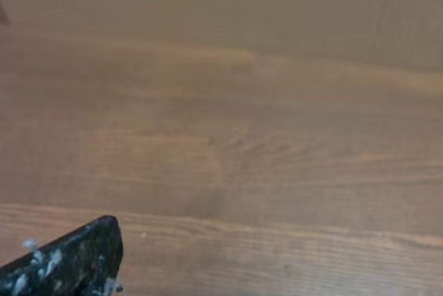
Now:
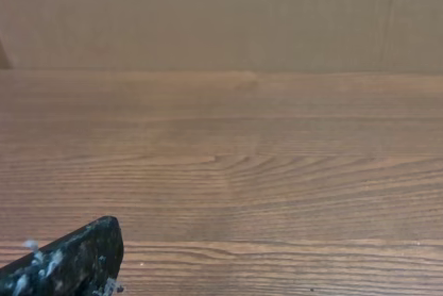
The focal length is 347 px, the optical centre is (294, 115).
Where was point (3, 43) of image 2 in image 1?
out of view
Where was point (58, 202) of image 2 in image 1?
[67, 172]
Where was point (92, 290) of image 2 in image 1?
on the gripper
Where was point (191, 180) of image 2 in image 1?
[187, 160]
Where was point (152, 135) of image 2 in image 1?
[151, 111]
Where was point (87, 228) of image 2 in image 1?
on the gripper
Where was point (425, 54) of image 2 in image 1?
[413, 51]
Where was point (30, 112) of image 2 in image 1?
[32, 75]
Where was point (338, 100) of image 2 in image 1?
[326, 90]
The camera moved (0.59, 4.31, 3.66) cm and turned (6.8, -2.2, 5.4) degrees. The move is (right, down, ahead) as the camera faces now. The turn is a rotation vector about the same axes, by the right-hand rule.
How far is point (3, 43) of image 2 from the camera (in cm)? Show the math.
Same point in image 1: out of view, so can't triangulate
Depth by eye ≈ 59.5 cm
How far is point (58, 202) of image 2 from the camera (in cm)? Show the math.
Same point in image 1: (67, 172)
Lens distortion: small
With the camera's turn undone = (67, 172) rotated by (-6.8, 2.2, -5.4) degrees = (87, 234)
Shift in y = 234 - 202 = 32 px
Pixels from centre = 234 - 115 = 119 px
Depth = (focal length * move down - pixels from centre * move ahead) / shift = (347 * 4.31 - 119 * 3.66) / 32 = (1495.57 - 435.54) / 32 = 1060.03 / 32 = 33.1 cm
